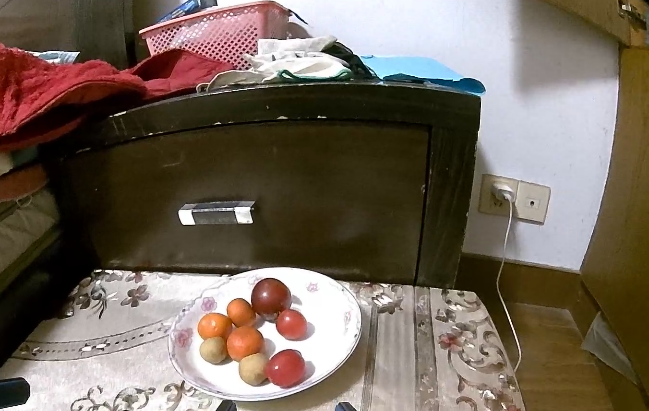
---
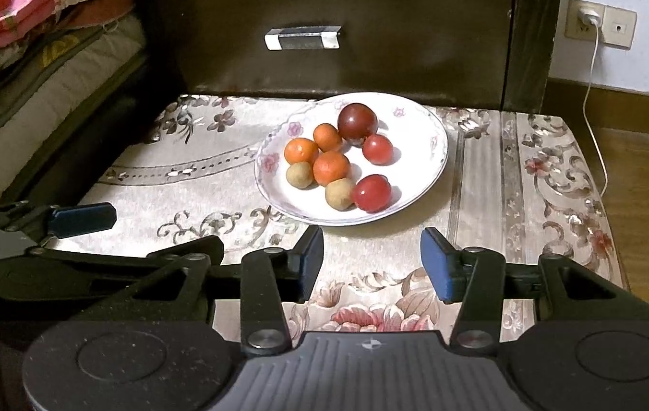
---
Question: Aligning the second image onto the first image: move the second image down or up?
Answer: Down

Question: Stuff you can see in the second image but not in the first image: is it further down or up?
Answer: Down

